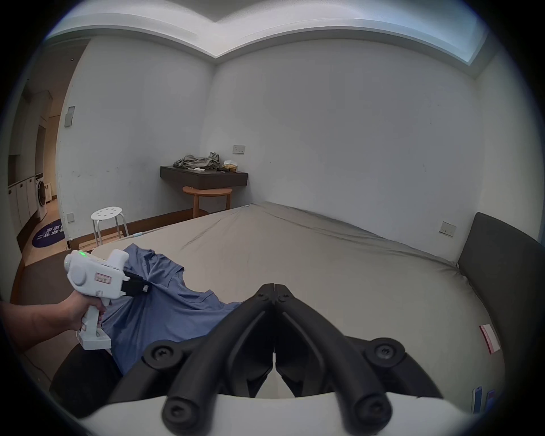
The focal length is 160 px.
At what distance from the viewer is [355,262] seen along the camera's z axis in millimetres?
735

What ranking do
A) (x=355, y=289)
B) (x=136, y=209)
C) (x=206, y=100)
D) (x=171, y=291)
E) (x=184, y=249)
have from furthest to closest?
(x=206, y=100) → (x=136, y=209) → (x=184, y=249) → (x=355, y=289) → (x=171, y=291)

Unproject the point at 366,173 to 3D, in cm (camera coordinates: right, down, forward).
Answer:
(75.0, -35.8, 111.2)

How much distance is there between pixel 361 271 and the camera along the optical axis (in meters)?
0.657

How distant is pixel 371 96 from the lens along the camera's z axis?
0.910 meters

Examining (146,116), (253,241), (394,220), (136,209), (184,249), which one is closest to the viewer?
(184,249)

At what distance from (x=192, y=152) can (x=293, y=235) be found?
1.887 meters

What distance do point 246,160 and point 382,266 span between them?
5.149 ft

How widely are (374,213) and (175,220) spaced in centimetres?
234.4

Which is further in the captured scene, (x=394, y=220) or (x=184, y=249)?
(x=394, y=220)

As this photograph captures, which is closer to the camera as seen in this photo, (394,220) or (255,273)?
(255,273)

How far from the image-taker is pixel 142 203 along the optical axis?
1566mm

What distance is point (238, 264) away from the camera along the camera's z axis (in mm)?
610

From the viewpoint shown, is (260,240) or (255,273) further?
(260,240)

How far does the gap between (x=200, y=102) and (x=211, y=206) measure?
1511mm

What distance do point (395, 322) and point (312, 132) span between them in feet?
4.676

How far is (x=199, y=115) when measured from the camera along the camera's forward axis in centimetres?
180.9

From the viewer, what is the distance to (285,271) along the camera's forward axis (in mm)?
611

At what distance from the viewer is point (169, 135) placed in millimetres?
1575

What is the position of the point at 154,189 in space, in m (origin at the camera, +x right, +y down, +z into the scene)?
(-1.466, -0.358, 1.661)

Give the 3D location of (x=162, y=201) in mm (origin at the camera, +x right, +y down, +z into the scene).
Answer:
(-1433, -215, 1799)

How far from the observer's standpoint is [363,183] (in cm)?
114.3

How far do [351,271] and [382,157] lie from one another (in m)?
0.945
